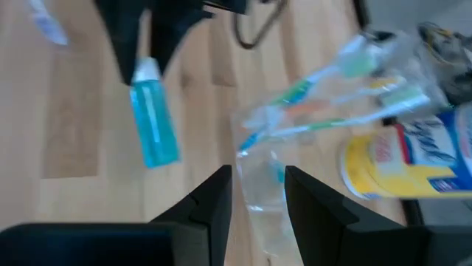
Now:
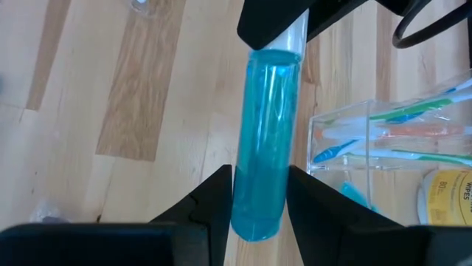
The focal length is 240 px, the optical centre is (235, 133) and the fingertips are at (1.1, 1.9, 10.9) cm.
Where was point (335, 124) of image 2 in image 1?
[249, 116]
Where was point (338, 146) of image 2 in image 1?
[255, 133]
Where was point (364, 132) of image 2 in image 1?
[265, 118]
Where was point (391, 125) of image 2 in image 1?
[286, 107]
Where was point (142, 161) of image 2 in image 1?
[86, 177]
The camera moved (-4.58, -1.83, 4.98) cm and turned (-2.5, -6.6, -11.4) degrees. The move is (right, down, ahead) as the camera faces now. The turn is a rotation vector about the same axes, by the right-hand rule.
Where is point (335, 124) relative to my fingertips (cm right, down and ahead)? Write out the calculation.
Match in image 1: (249, 116)
Lens distortion: small
Corrected for the turn = (249, 116) rotated by (2.5, 6.6, 11.4) degrees = (281, 111)
Parallax in x = 281 - 335 = -54 px
Pixels from centre = 281 - 235 = 46 px
Depth = (focal length * move right - pixels from centre * move ahead) / parallax = (240 * (-4.58) - 46 * 4.98) / (-54) = (-1099.2 - 229.08) / (-54) = -1328.28 / (-54) = 24.6 cm
Right of the camera = (x - centre x) * depth / focal length = (335 - 235) * 24.6 / 240 = 10.2 cm
Down from the camera = (y - centre y) * depth / focal length = (124 - 133) * 24.6 / 240 = -0.9 cm
Offset = (right, down, depth) - fingertips = (10.2, -0.9, 24.6) - (1.1, 1.9, 10.9) = (9.1, -2.8, 13.7) cm
Is that point where the fingertips would close? no
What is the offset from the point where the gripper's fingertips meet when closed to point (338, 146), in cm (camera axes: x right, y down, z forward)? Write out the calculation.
Match in image 1: (255, 133)
Lens distortion: small
Corrected for the turn = (255, 133) rotated by (2.5, 6.6, 11.4) degrees = (284, 129)
Parallax in x = 284 - 338 = -54 px
Pixels from centre = 284 - 235 = 49 px
Depth = (focal length * move right - pixels from centre * move ahead) / parallax = (240 * (-4.58) - 49 * 4.98) / (-54) = (-1099.2 - 244.02) / (-54) = -1343.22 / (-54) = 24.9 cm
Right of the camera = (x - centre x) * depth / focal length = (338 - 235) * 24.9 / 240 = 10.7 cm
Down from the camera = (y - centre y) * depth / focal length = (146 - 133) * 24.9 / 240 = 1.3 cm
Offset = (right, down, depth) - fingertips = (10.7, 1.3, 24.9) - (1.1, 1.9, 10.9) = (9.6, -0.6, 14.0) cm
Is that point where the fingertips would close? no
